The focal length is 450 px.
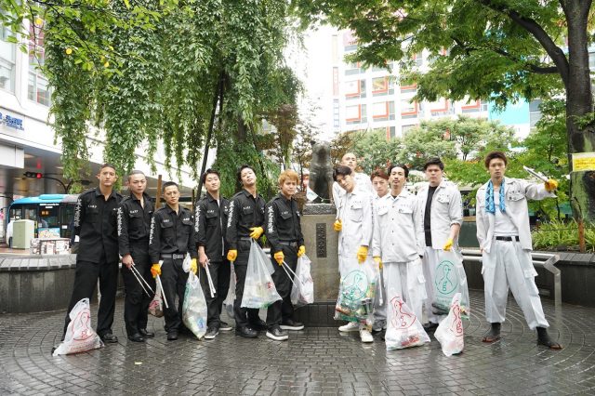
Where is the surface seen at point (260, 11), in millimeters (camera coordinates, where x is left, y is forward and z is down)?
(940, 11469, -4770)

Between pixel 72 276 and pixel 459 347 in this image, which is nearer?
pixel 459 347

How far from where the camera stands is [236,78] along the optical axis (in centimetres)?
1119

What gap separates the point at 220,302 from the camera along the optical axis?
599 centimetres

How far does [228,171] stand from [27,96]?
541 inches

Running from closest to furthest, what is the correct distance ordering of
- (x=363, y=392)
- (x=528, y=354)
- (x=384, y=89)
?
(x=363, y=392) → (x=528, y=354) → (x=384, y=89)

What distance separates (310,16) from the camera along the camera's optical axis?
36.8 ft

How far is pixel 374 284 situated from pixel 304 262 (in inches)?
36.1

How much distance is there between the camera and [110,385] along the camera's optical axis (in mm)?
3846

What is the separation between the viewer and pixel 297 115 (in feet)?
46.3

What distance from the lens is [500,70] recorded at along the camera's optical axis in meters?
10.3

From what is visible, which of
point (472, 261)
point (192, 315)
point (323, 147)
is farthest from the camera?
point (472, 261)

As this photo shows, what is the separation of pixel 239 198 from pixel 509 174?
1191cm

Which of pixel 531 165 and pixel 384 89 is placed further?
pixel 384 89

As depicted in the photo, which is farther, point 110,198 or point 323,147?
point 323,147

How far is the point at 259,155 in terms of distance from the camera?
12812 millimetres

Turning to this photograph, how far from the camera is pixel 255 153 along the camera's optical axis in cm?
1252

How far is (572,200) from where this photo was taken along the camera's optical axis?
9.55m

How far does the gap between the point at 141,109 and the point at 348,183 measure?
255 inches

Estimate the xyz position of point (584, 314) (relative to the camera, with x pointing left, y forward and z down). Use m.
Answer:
(-4.23, 6.61, 1.72)

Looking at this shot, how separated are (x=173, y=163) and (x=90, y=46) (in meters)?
9.29

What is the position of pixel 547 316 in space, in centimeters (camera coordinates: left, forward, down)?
(-366, 658, 174)

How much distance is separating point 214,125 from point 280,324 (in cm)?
860
